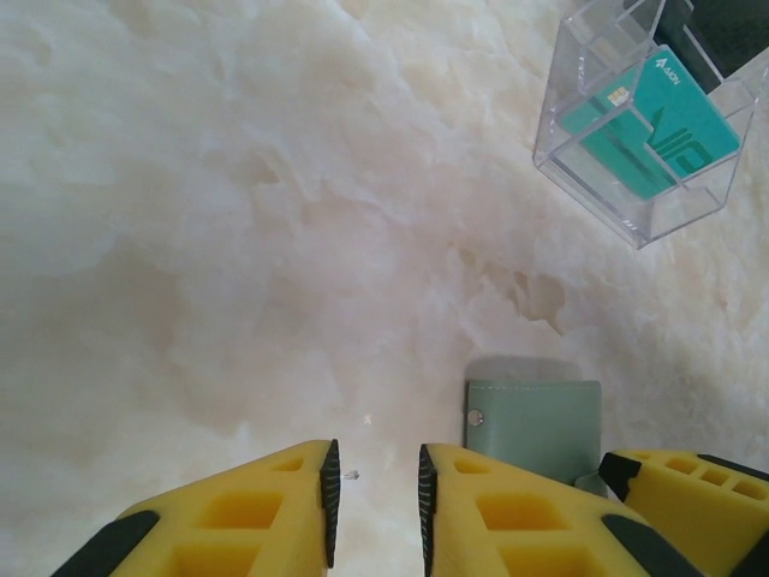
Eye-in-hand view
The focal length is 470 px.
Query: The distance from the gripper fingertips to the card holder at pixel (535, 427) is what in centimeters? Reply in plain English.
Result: About 12.9 cm from the card holder at pixel (535, 427).
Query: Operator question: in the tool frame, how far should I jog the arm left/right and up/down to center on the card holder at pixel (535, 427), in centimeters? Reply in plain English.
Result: To line the gripper up with the card holder at pixel (535, 427) in its own frame, it should move 6.7 cm to the right and 6.8 cm down.
